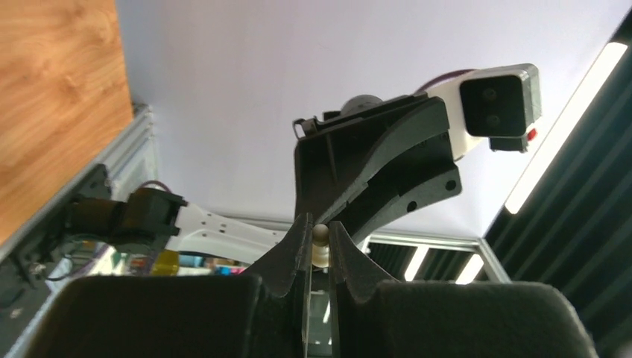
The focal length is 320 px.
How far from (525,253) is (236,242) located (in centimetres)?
206.7

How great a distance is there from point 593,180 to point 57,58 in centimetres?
214.2

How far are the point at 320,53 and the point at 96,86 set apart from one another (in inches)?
15.46

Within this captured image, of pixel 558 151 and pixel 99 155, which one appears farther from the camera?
pixel 558 151

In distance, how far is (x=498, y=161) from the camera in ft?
2.663

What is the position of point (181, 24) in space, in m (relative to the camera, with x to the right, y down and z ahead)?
(-0.264, -0.296, 0.601)

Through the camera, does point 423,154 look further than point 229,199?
No

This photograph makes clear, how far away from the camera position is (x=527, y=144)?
0.698 feet

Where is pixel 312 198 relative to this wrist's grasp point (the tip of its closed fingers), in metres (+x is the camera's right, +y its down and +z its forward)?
(-0.004, -0.010, 0.032)

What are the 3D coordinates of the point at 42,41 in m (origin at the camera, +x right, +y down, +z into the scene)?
(-0.326, -0.165, 0.372)

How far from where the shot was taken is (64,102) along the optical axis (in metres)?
0.419

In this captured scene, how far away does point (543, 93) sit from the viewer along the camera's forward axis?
719 mm

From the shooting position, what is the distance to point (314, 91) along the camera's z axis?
27.22 inches

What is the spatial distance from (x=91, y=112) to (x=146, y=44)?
0.212m

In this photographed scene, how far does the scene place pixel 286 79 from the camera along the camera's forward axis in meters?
0.674

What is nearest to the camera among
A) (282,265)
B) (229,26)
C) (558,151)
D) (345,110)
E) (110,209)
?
(282,265)

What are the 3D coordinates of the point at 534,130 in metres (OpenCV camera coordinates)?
(0.141, -0.034, 0.211)

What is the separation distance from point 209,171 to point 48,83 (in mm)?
427

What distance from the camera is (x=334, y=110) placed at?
718mm

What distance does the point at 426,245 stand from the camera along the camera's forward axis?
95.8 centimetres

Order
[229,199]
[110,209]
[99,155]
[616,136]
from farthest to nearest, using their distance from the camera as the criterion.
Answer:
[616,136] → [229,199] → [99,155] → [110,209]

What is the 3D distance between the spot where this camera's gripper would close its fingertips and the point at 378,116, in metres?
0.096

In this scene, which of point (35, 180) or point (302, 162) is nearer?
point (302, 162)

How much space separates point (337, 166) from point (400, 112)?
55mm

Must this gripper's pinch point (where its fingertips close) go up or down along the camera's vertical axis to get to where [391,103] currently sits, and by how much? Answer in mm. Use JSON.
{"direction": "up", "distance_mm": 73}

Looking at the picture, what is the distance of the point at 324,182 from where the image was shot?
193 mm

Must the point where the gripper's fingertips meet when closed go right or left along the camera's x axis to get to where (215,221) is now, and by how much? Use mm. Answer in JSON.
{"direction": "left", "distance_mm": 160}
